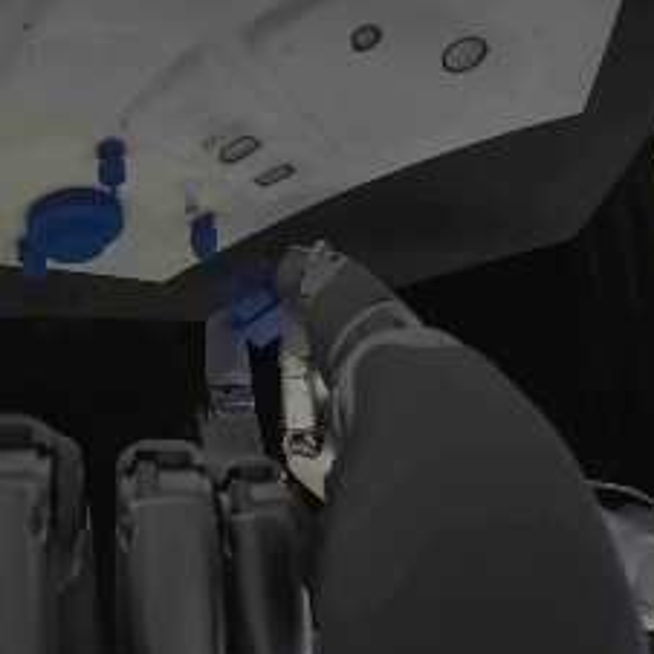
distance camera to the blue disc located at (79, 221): 20.4 cm.
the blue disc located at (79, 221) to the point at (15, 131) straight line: 7.2 cm.
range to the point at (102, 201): 20.9 cm.
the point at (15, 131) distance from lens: 13.6 cm.
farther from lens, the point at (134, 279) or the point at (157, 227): The point at (134, 279).
